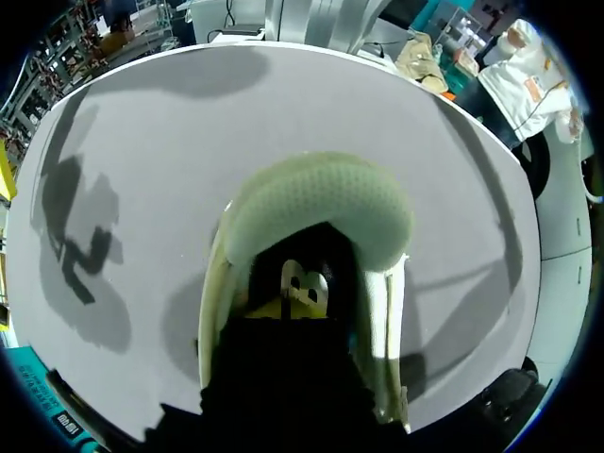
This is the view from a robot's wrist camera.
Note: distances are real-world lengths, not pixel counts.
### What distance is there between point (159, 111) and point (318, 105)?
0.184 metres

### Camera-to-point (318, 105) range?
0.190 metres, roughly.

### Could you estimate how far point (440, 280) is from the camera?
Point (440, 280) sits about 0.165 metres away.

